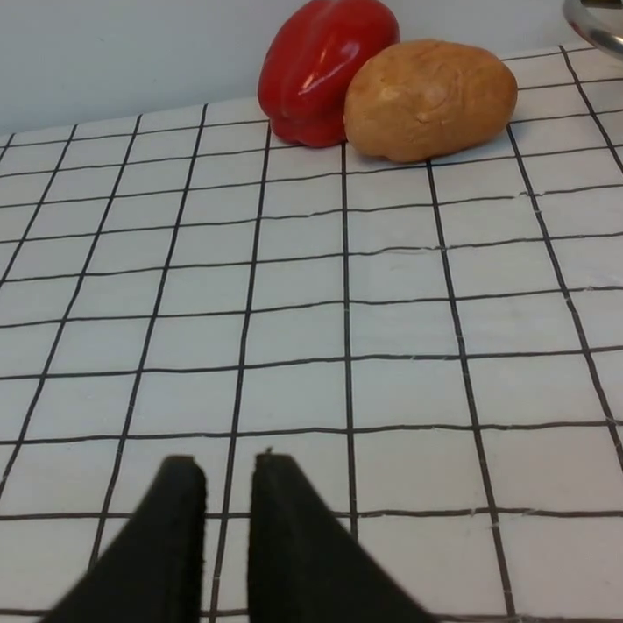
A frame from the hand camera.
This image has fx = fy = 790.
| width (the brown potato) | 6.1 cm |
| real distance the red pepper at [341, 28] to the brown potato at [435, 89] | 7.1 cm |
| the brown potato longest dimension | 8.9 cm |
